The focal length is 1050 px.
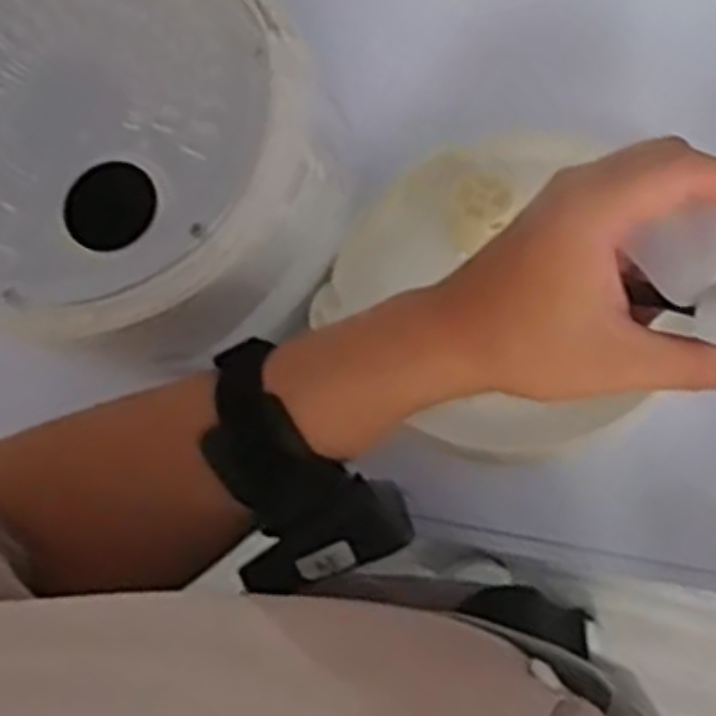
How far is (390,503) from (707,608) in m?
1.18

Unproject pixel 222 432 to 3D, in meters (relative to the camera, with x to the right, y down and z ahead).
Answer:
(-0.053, 0.028, 0.431)

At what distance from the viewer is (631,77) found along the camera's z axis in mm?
635

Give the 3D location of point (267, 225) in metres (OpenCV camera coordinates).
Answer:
(-0.040, -0.060, 0.474)

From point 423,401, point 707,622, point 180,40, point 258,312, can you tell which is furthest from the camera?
point 707,622

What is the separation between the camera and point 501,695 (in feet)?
1.23

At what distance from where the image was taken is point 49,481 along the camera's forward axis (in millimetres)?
438

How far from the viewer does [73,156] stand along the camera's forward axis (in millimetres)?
480

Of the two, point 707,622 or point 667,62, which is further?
point 707,622

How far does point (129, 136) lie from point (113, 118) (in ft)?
0.04

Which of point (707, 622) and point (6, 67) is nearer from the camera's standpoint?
point (6, 67)

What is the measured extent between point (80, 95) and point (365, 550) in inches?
9.47

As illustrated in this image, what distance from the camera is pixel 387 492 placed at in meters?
0.45

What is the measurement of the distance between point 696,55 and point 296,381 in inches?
14.42

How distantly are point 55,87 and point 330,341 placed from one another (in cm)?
18.2

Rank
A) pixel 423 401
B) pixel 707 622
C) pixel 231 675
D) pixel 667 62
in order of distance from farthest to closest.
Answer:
pixel 707 622 > pixel 667 62 > pixel 423 401 > pixel 231 675

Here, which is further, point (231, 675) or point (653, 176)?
point (653, 176)

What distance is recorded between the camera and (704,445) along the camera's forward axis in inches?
24.16

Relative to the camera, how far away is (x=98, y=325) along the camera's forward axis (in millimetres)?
475

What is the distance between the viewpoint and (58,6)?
19.52 inches

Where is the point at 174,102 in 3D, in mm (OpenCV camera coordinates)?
(-81, -115, 475)

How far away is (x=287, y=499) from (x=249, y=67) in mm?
188

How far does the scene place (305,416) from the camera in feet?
1.42
